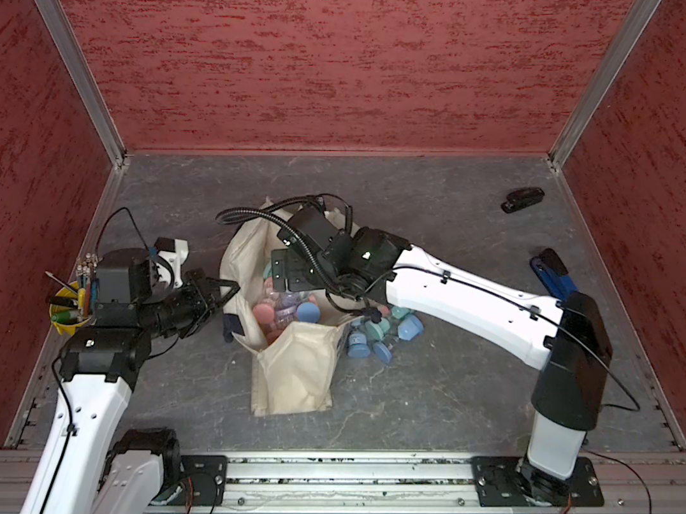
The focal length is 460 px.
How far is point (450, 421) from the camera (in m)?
0.819
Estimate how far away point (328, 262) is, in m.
0.586
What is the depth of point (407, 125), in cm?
118.9
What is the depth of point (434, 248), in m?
1.048
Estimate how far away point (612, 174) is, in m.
1.058
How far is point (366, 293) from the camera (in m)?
0.541
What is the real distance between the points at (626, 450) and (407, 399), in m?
0.376
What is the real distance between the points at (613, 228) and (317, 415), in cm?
78.2
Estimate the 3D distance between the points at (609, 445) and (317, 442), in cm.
50.4
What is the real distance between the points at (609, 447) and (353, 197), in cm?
69.2
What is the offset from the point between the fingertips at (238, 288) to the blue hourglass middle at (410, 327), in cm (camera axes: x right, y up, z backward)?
31.0, -10.5, -15.1
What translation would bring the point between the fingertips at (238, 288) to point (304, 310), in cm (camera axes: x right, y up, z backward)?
10.4, -5.8, -9.3
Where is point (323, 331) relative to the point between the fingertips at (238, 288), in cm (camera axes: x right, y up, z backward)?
13.7, -5.1, 6.2
